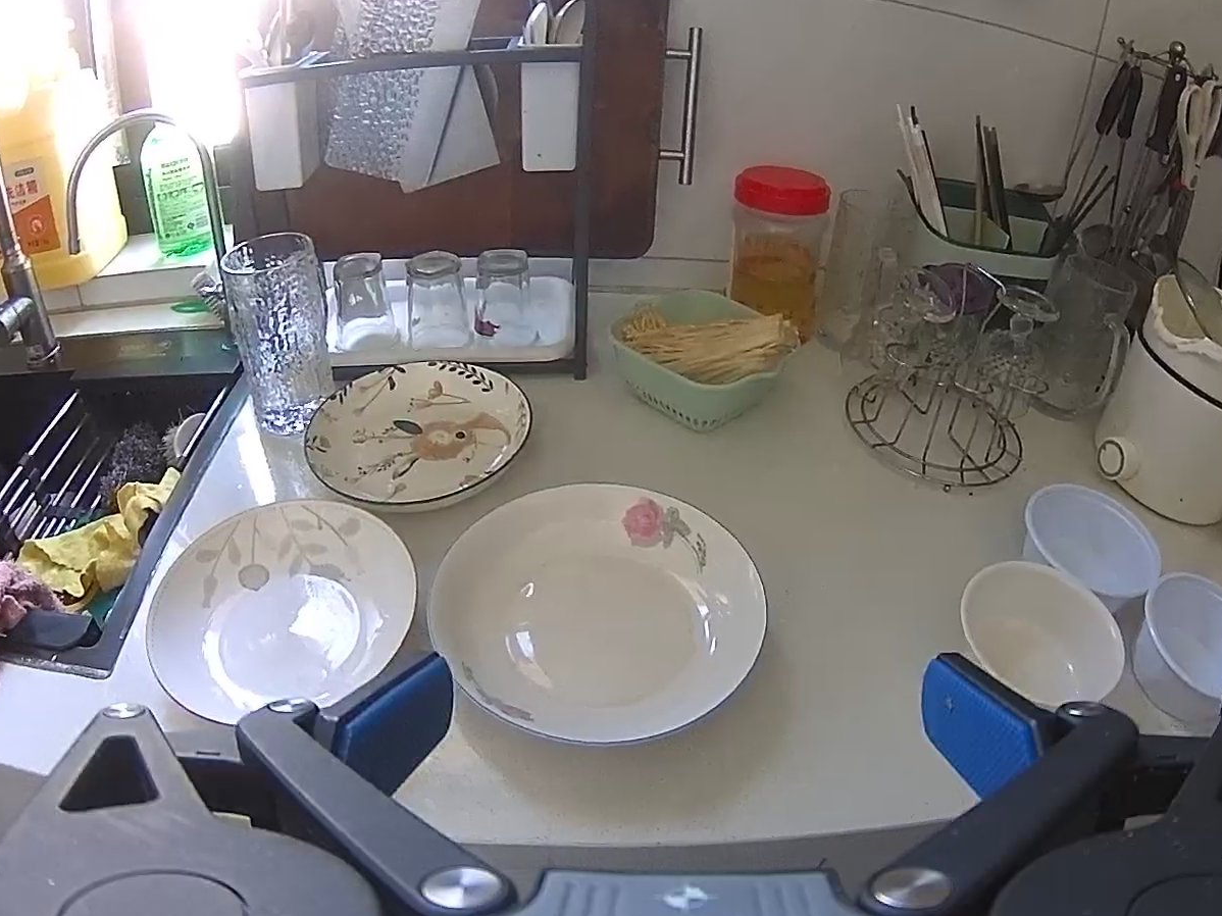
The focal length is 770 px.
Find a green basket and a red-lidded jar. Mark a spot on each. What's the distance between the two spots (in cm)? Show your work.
Green basket: pixel (704, 406), depth: about 60.0 cm
Red-lidded jar: pixel (783, 204), depth: about 66.2 cm
Gap across the image: about 20.7 cm
Depth gap = 66.2 - 60.0 = 6.2 cm
Straight-line distance = sqrt(gap across the image^2 + depth gap^2) = sqrt(20.7^2 + 6.2^2) = 21.6 cm
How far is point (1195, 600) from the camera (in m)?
0.489
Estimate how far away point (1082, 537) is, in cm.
56.5
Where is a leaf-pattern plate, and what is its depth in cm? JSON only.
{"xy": [296, 600], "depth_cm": 45.2}
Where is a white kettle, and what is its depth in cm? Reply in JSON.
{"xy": [1191, 415], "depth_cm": 54.5}
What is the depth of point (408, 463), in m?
0.560
